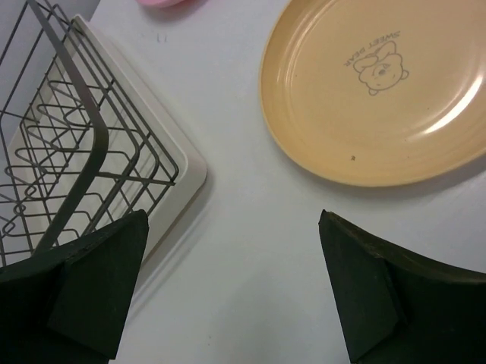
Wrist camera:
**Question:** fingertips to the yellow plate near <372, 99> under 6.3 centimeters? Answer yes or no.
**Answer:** No

